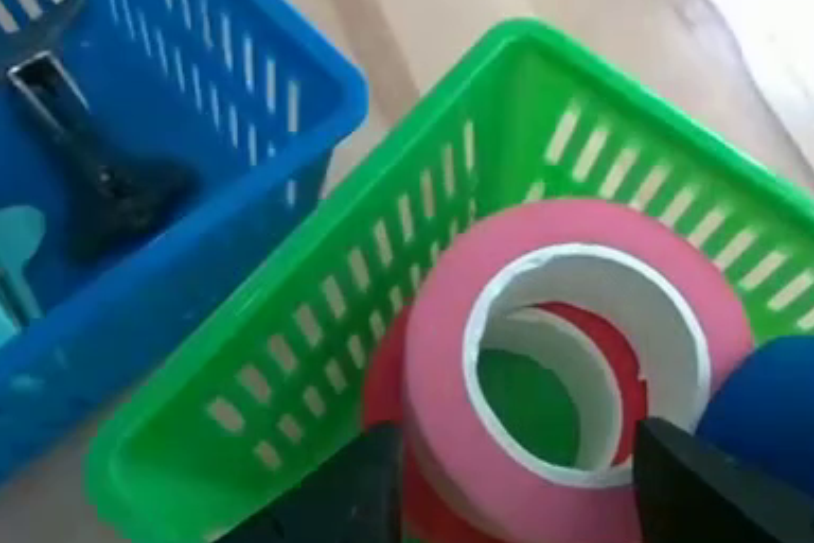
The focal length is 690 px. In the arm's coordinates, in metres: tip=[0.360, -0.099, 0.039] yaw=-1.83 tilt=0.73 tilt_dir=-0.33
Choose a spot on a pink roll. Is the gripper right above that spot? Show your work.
Pink roll: at (577, 228)
Going straight down, the gripper lands at: (534, 457)
Gap right in the picture: about 0.007 m
Gap up in the picture: about 0.039 m
Picture right, in the arm's axes = (cos(yaw), sin(yaw)) = (cos(-1.83), sin(-1.83)) = (-0.256, -0.967)
Picture up, in the arm's axes = (-sin(yaw), cos(yaw)) = (0.967, -0.256)
Move = gap right * picture right + gap up * picture up = 0.007 * (-0.256, -0.967) + 0.039 * (0.967, -0.256) = (0.036, -0.017) m
New position = tip + move = (0.360, -0.099) + (0.036, -0.017) = (0.396, -0.116) m
Length of the move = sqrt(0.036^2 + (-0.017)^2) = 0.040 m
Lined up (within 0.02 m)? 0.040 >= 0.02, so no
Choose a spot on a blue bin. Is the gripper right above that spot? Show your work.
Blue bin: at (111, 323)
Going straight down, the gripper lands at: (534, 457)
Gap right in the picture: about -0.069 m
Gap up in the picture: about 0.020 m
Picture right, in the arm's axes = (cos(yaw), sin(yaw)) = (cos(-1.83), sin(-1.83)) = (-0.256, -0.967)
Picture up, in the arm's axes = (-sin(yaw), cos(yaw)) = (0.967, -0.256)
Move = gap right * picture right + gap up * picture up = -0.069 * (-0.256, -0.967) + 0.020 * (0.967, -0.256) = (0.037, 0.062) m
New position = tip + move = (0.360, -0.099) + (0.037, 0.062) = (0.397, -0.037) m
Length of the move = sqrt(0.037^2 + 0.062^2) = 0.072 m
Lined up (within 0.02 m)? 0.072 >= 0.02, so no
